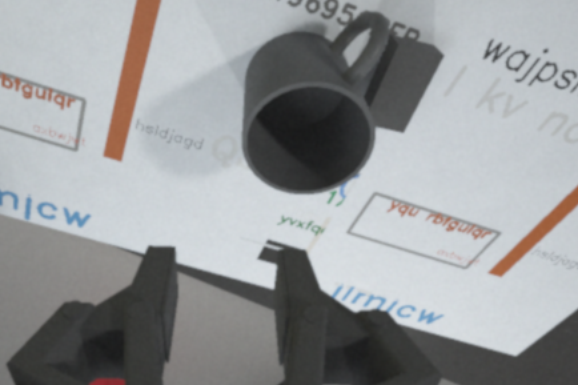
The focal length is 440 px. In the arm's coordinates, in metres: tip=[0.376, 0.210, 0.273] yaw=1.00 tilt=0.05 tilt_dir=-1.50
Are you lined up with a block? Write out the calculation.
Block: at (401, 81)
Going straight down, the gripper lands at: (243, 35)
Gap right in the picture ≈ 0.110 m
Gap up in the picture ≈ -0.022 m
Picture right, in the arm's axes = (cos(yaw), sin(yaw)) = (cos(1.00), sin(1.00)) = (0.540, 0.841)
Picture up, in the arm's axes = (-sin(yaw), cos(yaw)) = (-0.841, 0.540)
Move = gap right · picture right + gap up · picture up = 0.110 · (0.540, 0.841) + (-0.022) · (-0.841, 0.540) = (0.078, 0.081) m
Target = tip + move = (0.376, 0.210) + (0.078, 0.081) = (0.454, 0.291) m
Distance to move = √(0.078² + 0.081²) = 0.112 m
Lined up (within 0.02 m)? 0.112 ≥ 0.02, so no
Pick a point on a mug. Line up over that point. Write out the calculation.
Mug: at (310, 120)
Going straight down, the gripper lands at: (243, 35)
Gap right in the picture ≈ 0.055 m
Gap up in the picture ≈ -0.063 m
Picture right, in the arm's axes = (cos(yaw), sin(yaw)) = (cos(1.00), sin(1.00)) = (0.540, 0.841)
Picture up, in the arm's axes = (-sin(yaw), cos(yaw)) = (-0.841, 0.540)
Move = gap right · picture right + gap up · picture up = 0.055 · (0.540, 0.841) + (-0.063) · (-0.841, 0.540) = (0.083, 0.012) m
Target = tip + move = (0.376, 0.210) + (0.083, 0.012) = (0.459, 0.222) m
Distance to move = √(0.083² + 0.012²) = 0.084 m
Lined up to begin with (within 0.02 m)? 0.084 ≥ 0.02, so no
